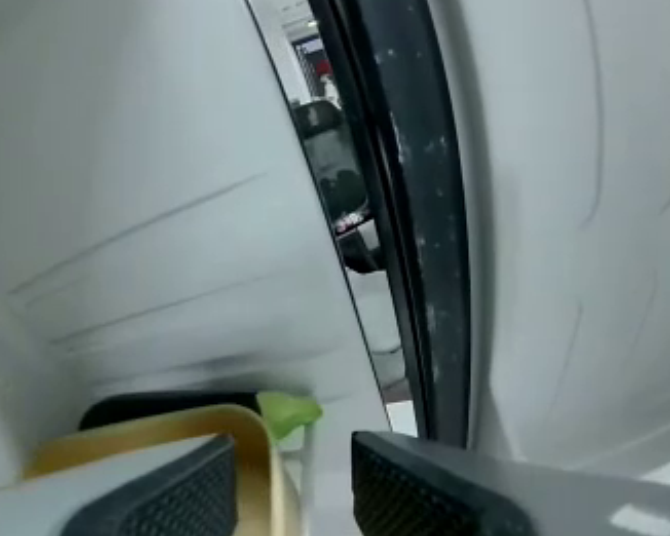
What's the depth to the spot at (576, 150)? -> 111 mm
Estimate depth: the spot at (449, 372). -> 163 mm
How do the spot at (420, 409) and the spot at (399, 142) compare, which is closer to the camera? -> the spot at (399, 142)
